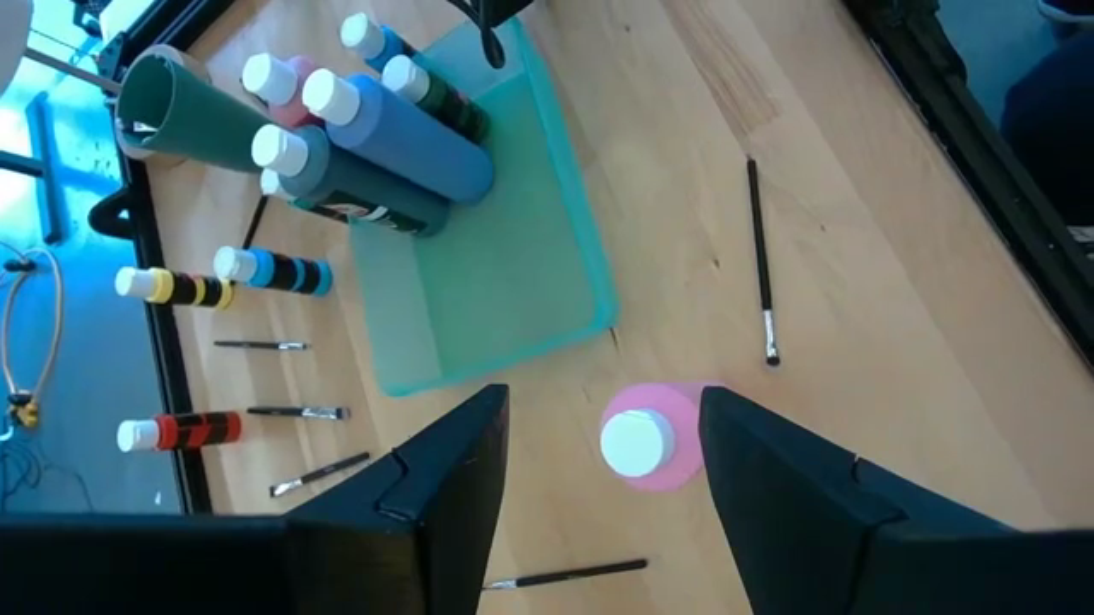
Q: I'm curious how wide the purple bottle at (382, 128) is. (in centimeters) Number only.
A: 4.6
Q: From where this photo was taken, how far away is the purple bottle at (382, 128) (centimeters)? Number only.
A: 35.5
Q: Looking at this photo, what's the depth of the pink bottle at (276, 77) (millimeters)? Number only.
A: 359
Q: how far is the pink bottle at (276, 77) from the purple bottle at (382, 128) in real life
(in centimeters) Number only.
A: 7.9
